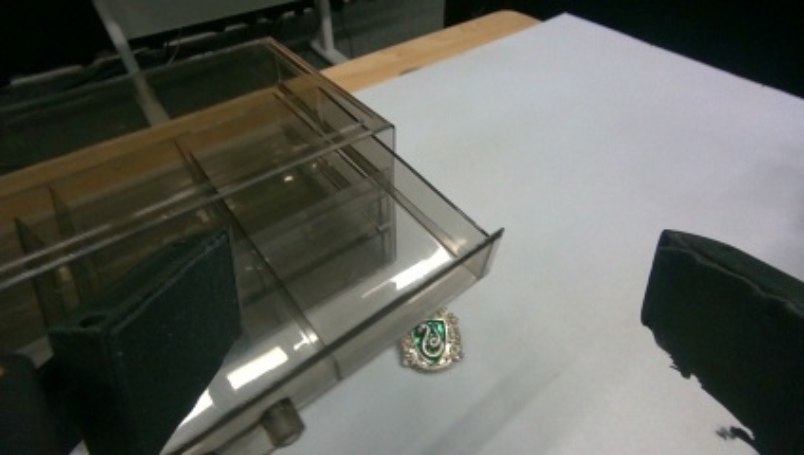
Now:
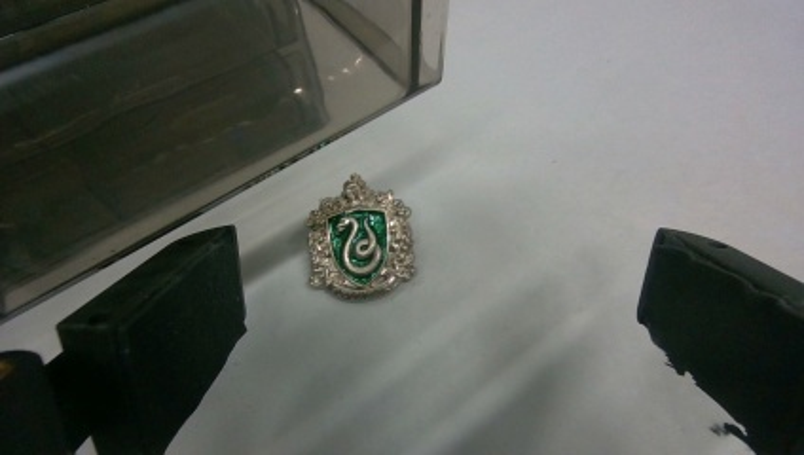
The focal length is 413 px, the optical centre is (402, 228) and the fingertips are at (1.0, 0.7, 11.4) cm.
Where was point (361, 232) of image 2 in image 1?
[431, 332]
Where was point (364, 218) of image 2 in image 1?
[433, 324]
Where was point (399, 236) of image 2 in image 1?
[452, 334]
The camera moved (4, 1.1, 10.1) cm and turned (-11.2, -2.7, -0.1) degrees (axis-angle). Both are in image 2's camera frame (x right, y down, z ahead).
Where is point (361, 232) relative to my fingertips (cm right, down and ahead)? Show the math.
Same point in image 1: (431, 332)
Lens distortion: small
Corrected for the turn = (431, 332) rotated by (11.2, 2.7, 0.1) degrees = (449, 249)
Disparity in x = 449 − 361 = 88 px
Pixels from centre = 449 − 402 = 47 px
Depth = (focal length × move right − pixels from centre × move ahead) / disparity = (413 × 4 − 47 × 10.1) / 88 = (1652 − 474.7) / 88 = 1177.3 / 88 = 13.4 cm
Right of the camera = (x − centre x) × depth / focal length = (361 − 402) × 13.4 / 413 = -1.3 cm
Down from the camera = (y − centre y) × depth / focal length = (232 − 228) × 13.4 / 413 = 0.1 cm
From the fingertips = (right, down, depth) − fingertips = (-1.3, 0.1, 13.4) − (1.0, 0.7, 11.4) = (-2.3, -0.6, 2.0) cm
Would the fingertips close on that exact spot? no
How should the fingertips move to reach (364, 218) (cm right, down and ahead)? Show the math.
Same point in image 1: (433, 324)
Lens distortion: small
Corrected for the turn = (433, 324) rotated by (11.2, 2.7, 0.1) degrees = (452, 242)
Disparity in x = 452 − 364 = 88 px
Pixels from centre = 452 − 402 = 50 px
Depth = (focal length × move right − pixels from centre × move ahead) / disparity = (413 × 4 − 50 × 10.1) / 88 = (1652 − 505) / 88 = 1147 / 88 = 13.0 cm
Right of the camera = (x − centre x) × depth / focal length = (364 − 402) × 13.0 / 413 = -1.2 cm
Down from the camera = (y − centre y) × depth / focal length = (218 − 228) × 13.0 / 413 = -0.3 cm
From the fingertips = (right, down, depth) − fingertips = (-1.2, -0.3, 13.0) − (1.0, 0.7, 11.4) = (-2.2, -1.0, 1.6) cm
Would the fingertips close on that exact spot? no
